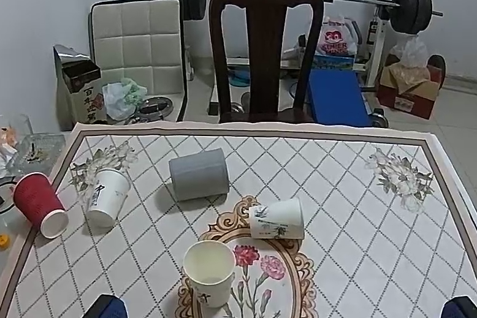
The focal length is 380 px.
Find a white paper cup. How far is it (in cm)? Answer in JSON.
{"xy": [277, 220], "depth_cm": 59.2}
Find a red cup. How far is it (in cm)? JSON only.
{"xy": [35, 196], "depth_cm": 56.3}
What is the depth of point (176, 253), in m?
0.595
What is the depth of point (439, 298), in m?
0.562
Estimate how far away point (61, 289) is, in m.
0.519
